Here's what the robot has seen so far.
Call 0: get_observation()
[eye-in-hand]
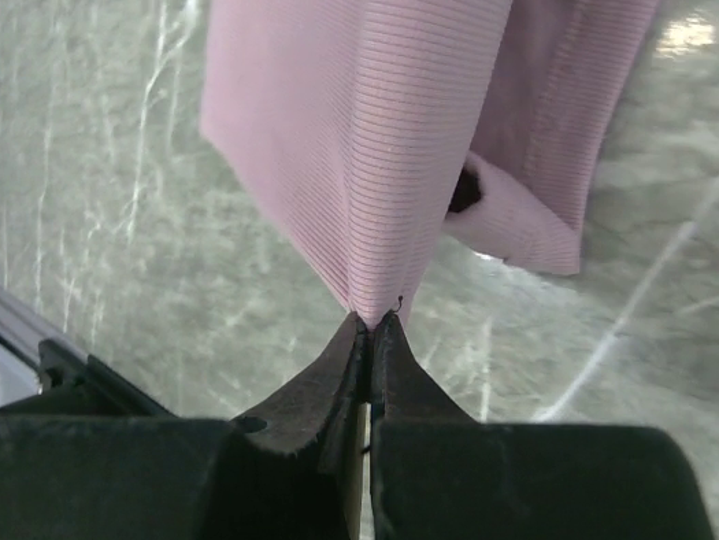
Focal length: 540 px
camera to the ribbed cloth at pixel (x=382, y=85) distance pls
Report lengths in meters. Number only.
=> 0.127
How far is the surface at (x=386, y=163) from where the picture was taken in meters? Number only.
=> 0.132
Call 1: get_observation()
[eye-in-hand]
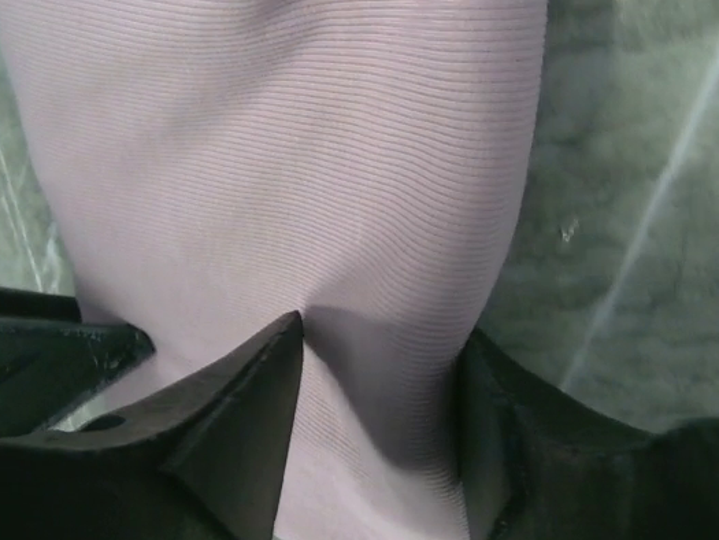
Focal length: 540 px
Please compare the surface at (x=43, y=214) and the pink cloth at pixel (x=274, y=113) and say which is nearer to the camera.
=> pink cloth at pixel (x=274, y=113)
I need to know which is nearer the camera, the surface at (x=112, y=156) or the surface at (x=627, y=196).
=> surface at (x=627, y=196)
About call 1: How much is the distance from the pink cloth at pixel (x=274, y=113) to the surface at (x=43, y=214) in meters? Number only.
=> 0.203
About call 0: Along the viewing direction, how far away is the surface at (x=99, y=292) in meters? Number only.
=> 0.430
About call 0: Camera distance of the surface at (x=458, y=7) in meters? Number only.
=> 0.124
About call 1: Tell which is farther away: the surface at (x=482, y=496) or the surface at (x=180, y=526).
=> surface at (x=482, y=496)
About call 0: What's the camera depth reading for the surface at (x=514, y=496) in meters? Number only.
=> 0.031
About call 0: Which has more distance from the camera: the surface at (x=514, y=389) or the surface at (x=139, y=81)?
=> surface at (x=139, y=81)
